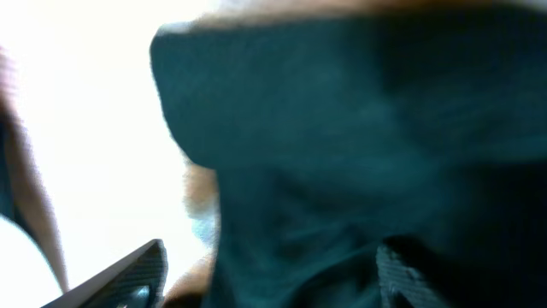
Q1. Which way should the end effector shift to line up with the black garment at (363, 121), left or right? Answer in a sentence.
A1. The side of the gripper that the black garment at (363, 121) is on is the right.

Q2. Compute the up-down displacement of the black garment at (363, 121) from the gripper's pointing axis in the tool frame. Answer in inches. No need to be exact. Answer in a sentence.
A2. The vertical component of the black garment at (363, 121)'s offset from the gripper axis, in the wrist image, is 2 inches up.

